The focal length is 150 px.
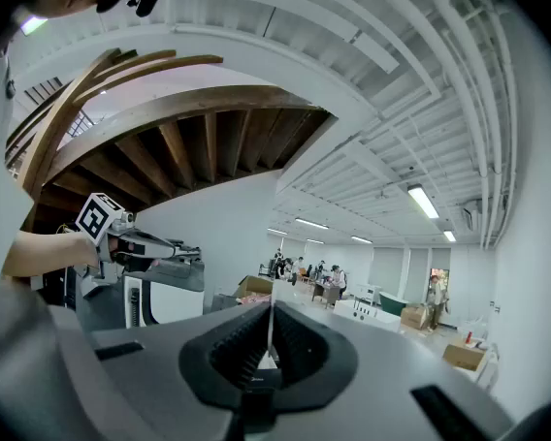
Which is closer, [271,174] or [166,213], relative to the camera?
[166,213]

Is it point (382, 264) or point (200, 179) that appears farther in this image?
point (382, 264)

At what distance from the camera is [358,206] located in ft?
10.162

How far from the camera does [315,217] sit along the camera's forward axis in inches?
176.87

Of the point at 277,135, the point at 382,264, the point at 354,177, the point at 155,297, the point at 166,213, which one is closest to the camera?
the point at 155,297

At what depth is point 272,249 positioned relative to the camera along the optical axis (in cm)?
618.9

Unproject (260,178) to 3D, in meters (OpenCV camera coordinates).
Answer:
(-0.218, -0.613, 2.105)

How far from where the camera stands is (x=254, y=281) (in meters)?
1.511

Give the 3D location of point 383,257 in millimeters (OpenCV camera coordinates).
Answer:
(4143, 1355, 4765)

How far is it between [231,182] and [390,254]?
5842 mm

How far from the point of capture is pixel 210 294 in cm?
172.3

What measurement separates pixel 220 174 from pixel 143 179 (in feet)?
3.088

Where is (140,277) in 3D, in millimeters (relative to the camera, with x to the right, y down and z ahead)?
(-559, 228, 444)

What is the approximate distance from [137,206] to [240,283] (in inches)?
63.00

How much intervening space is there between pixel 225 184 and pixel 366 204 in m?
2.782

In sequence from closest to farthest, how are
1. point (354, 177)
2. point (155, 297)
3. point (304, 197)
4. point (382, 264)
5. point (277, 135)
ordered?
1. point (155, 297)
2. point (277, 135)
3. point (354, 177)
4. point (304, 197)
5. point (382, 264)

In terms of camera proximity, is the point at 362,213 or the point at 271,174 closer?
the point at 271,174

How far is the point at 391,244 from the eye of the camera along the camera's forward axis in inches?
182.73

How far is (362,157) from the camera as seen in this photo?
1464 mm

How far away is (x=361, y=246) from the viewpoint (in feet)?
17.607

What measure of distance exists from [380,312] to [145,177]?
428.3 centimetres

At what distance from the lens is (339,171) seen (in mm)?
2104

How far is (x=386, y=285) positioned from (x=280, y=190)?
5.124m
